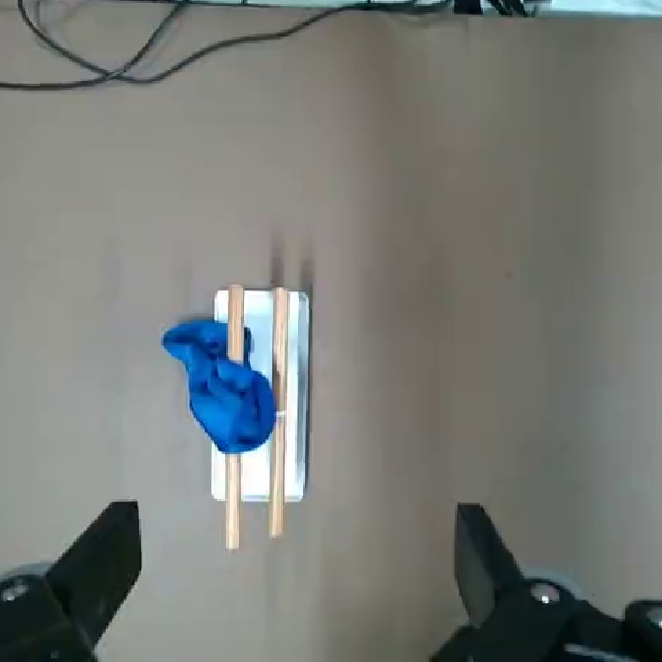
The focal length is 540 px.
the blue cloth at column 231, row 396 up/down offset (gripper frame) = 0.038 metres down
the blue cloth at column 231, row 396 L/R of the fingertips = left
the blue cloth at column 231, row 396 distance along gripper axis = 0.302 metres
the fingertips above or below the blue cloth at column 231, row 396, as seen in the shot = below
